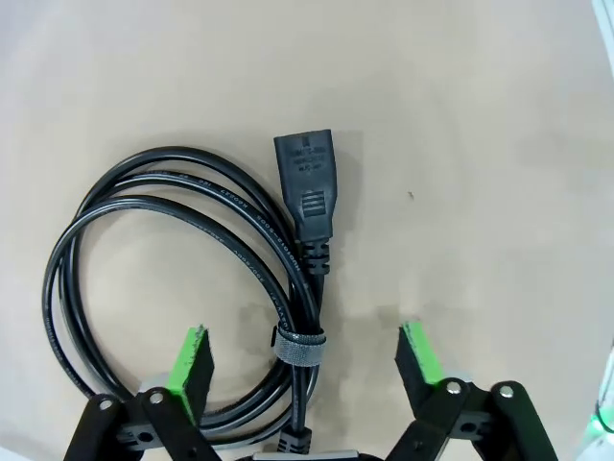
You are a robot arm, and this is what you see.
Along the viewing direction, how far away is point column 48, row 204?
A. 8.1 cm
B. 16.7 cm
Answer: B.
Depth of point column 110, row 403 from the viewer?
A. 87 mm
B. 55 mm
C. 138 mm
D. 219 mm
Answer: A.
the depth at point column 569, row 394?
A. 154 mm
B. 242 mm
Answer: A.
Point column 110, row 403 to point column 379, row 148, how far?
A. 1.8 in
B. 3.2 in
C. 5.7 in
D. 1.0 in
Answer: C.
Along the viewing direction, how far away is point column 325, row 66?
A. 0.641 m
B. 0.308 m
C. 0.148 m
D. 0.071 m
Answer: C.
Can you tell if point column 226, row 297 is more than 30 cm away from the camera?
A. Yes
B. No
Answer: B.
